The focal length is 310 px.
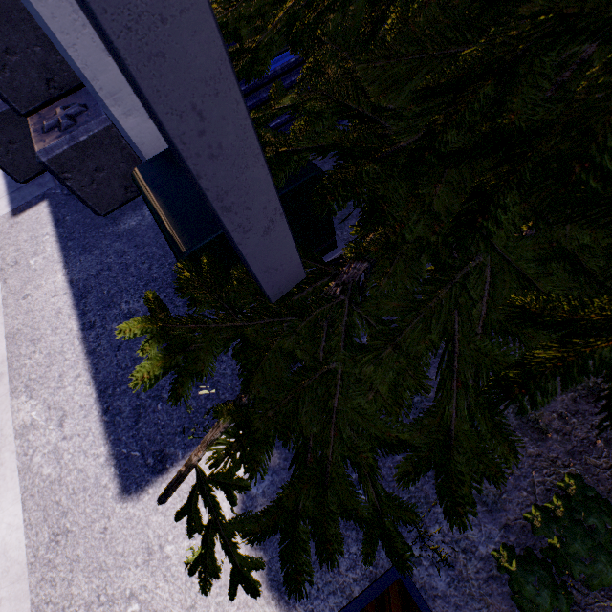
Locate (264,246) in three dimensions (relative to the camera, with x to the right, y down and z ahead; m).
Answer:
(-0.13, -0.19, 0.96)

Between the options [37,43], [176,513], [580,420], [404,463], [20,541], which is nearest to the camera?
[176,513]

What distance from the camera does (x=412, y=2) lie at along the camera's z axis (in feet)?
4.23

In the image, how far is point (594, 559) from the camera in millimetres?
1773

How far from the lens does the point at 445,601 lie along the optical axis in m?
2.00

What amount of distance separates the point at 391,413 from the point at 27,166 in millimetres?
6689

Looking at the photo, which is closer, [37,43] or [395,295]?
[395,295]

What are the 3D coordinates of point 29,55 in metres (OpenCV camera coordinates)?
(-3.17, -2.86, 3.50)

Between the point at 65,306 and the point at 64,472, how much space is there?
1.96 m

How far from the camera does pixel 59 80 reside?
377 cm

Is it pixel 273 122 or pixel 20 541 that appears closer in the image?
pixel 20 541

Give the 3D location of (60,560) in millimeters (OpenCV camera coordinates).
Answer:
(-1982, 2059, 2473)

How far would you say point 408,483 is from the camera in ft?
3.51

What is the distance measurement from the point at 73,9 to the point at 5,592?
14.8 ft

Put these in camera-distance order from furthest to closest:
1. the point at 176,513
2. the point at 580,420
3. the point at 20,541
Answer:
the point at 20,541
the point at 580,420
the point at 176,513

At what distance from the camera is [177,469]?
103 inches

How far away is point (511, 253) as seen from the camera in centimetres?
113

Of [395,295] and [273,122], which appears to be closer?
[395,295]

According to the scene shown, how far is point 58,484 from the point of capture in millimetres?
2762

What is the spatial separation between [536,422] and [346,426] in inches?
84.2

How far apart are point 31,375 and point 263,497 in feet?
9.73

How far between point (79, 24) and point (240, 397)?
292 cm

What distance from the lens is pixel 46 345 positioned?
3.54 meters
